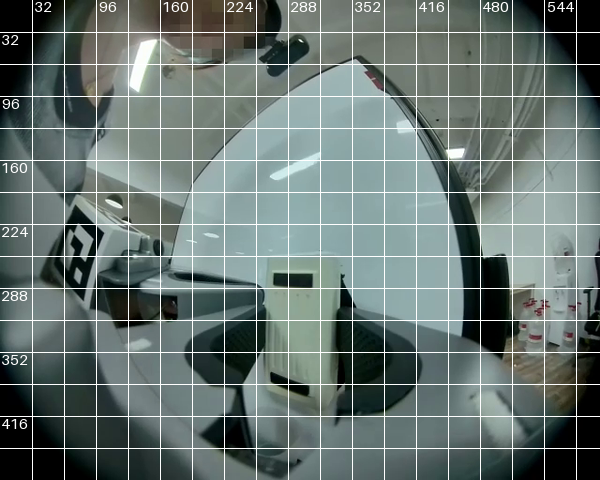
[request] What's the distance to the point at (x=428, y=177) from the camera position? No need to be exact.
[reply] 126 millimetres.
